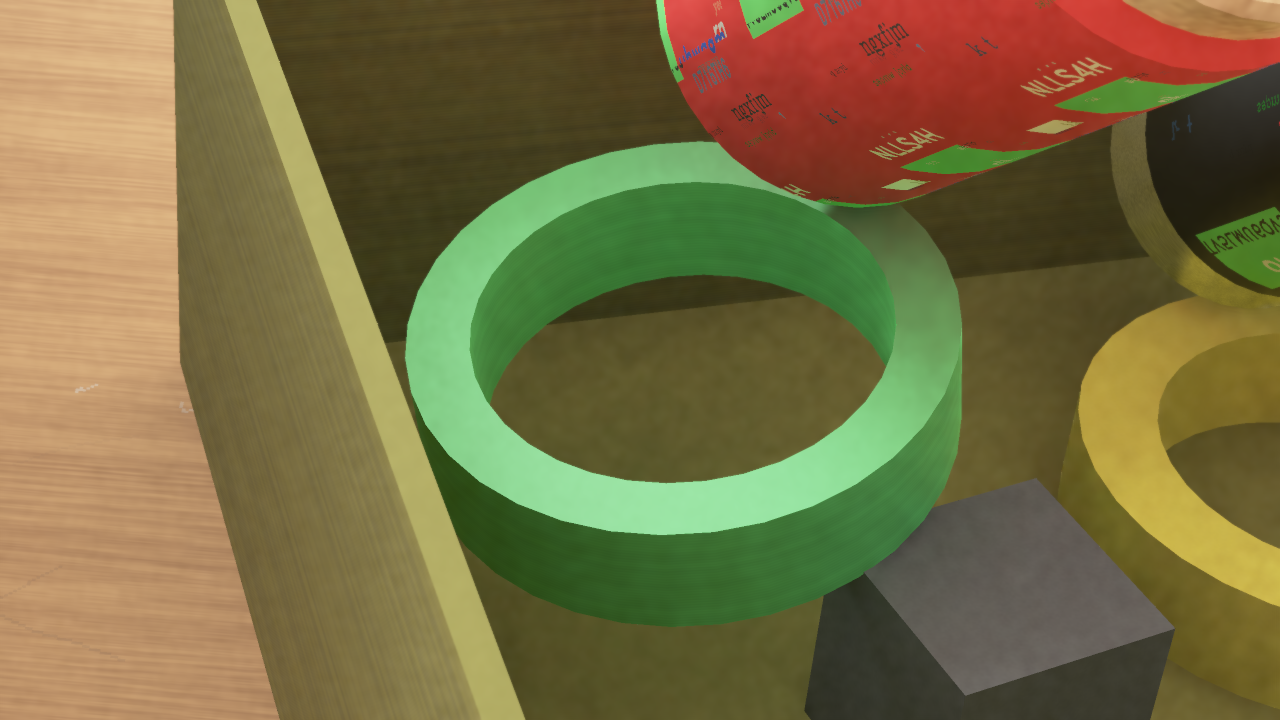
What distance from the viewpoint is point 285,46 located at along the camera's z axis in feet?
1.766

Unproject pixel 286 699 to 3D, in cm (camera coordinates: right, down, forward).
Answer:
(-6.3, 6.0, 49.3)

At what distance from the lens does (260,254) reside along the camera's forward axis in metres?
0.464

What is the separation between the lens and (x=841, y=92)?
17.75 inches

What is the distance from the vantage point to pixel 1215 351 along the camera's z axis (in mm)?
575

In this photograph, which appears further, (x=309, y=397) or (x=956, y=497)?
(x=956, y=497)

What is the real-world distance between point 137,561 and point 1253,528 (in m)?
0.225

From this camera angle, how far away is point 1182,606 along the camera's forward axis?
524 mm

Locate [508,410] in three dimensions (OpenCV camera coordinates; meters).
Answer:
(-0.027, 0.010, 0.576)

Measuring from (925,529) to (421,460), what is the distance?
0.139 m

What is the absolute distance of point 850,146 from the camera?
1.535 ft

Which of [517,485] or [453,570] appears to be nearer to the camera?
[453,570]

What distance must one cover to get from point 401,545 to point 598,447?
0.639ft

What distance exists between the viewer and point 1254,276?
56.0 centimetres

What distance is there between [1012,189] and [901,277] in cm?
12.7

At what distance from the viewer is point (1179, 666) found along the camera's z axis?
531 millimetres

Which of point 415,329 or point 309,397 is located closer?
point 309,397
